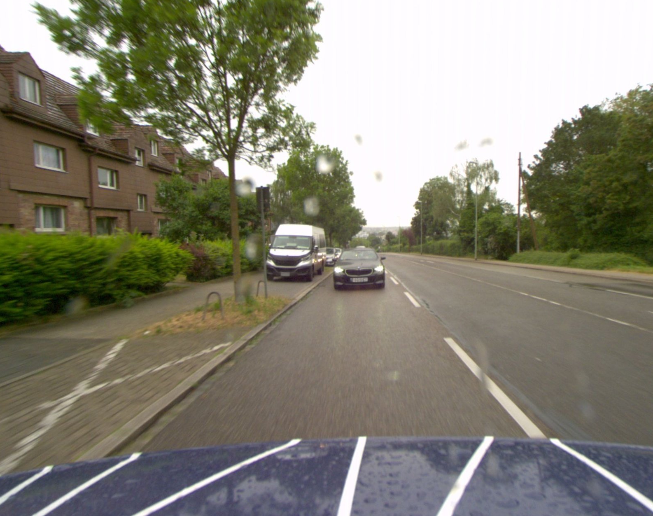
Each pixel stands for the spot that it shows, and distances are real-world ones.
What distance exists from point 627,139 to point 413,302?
78.0 ft

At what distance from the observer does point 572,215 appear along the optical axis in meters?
32.5

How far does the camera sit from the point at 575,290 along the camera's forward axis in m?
12.2

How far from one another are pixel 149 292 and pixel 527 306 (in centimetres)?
1072

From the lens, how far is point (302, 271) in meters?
16.1

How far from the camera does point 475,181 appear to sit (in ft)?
152

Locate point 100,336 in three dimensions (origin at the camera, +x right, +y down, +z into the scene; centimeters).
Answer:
(-405, 141, 732)

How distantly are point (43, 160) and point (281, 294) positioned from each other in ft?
42.7

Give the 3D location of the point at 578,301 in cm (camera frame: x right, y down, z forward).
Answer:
(697, 120, 967)

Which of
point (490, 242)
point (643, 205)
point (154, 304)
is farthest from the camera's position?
point (490, 242)

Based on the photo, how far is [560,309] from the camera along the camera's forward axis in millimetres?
8564

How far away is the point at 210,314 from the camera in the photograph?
27.5 ft

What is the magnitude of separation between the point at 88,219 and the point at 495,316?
1978cm

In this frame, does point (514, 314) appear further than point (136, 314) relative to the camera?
No

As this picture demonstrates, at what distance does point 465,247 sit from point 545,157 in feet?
52.4

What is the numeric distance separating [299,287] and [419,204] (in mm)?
62976

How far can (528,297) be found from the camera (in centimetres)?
1065

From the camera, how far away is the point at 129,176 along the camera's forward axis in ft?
75.5

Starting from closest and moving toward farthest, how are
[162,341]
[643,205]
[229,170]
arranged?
1. [162,341]
2. [229,170]
3. [643,205]

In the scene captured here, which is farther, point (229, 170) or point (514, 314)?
point (229, 170)

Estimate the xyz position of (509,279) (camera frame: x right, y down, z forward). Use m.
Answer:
(8.60, 0.98, 16.69)

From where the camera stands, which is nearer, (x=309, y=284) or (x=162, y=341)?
(x=162, y=341)

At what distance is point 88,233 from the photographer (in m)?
20.0
